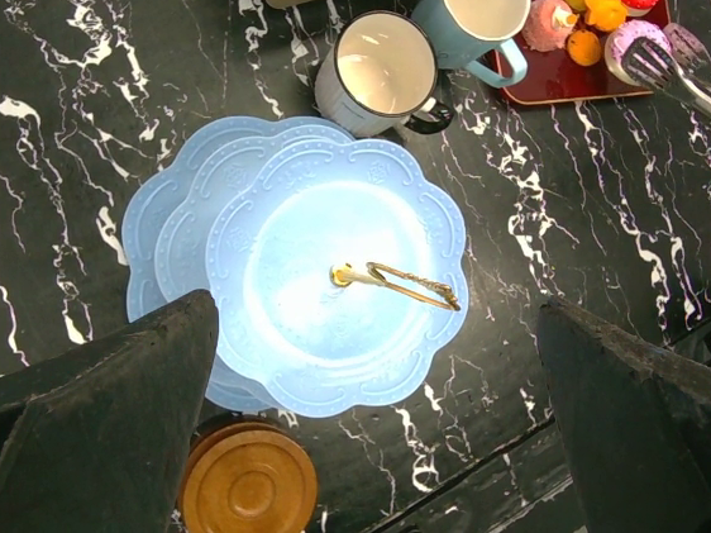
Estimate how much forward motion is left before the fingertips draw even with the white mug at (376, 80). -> 295 millimetres
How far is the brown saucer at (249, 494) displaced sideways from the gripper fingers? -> 110 millimetres to the left
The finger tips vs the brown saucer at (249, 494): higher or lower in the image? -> higher
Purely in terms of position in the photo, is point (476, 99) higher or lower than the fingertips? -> higher
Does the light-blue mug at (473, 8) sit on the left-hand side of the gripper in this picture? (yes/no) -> no
